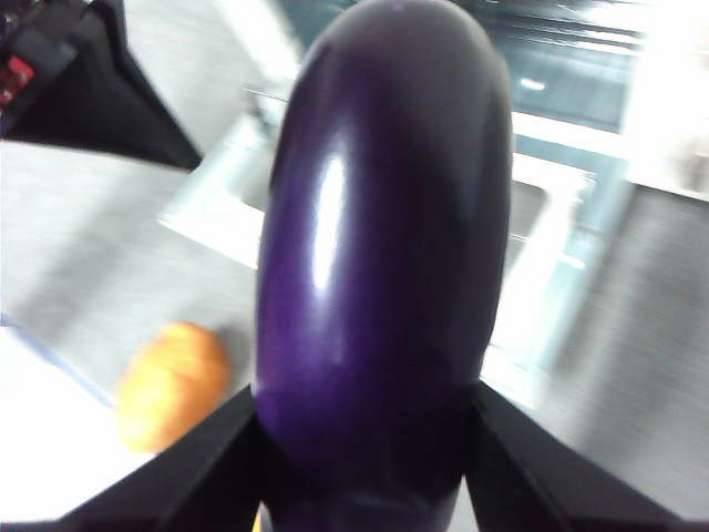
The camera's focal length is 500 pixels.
<question>How far away from the viewer does the point at column 677, row 272 sit? Roughly is fine.</question>
<answer>Depth: 311 mm.</answer>
<question>Estimate how far from the lens the eggplant at pixel column 382, row 243 is. Roughly is fine.</question>
<answer>76 mm from the camera.</answer>
<question>Which object, the point at column 406, row 19 or the point at column 96, row 484, has more distance to the camera?</question>
<answer>The point at column 96, row 484 is more distant.</answer>
<question>Distance of the point at column 428, row 331 relative to the eggplant at pixel column 382, row 243? Roughly is fine.</question>
<answer>It comes to 16 mm.</answer>
<question>Along the viewing direction, how far away is the point at column 668, row 184? Roughly is fine.</question>
<answer>The camera is 303 mm from the point at column 668, row 184.</answer>
<question>is the point at column 552, row 372 behind the point at column 178, row 222 depth-wise</question>
<answer>No.</answer>
<question>Compute the norm of the vector from the point at column 178, row 222 to the point at column 96, row 484. Roughly is fine.</question>
<answer>Roughly 221 mm.</answer>
<question>Guess how far the point at column 428, row 331 is from the lens. Roughly is fine.</question>
<answer>The camera is 80 mm from the point at column 428, row 331.</answer>
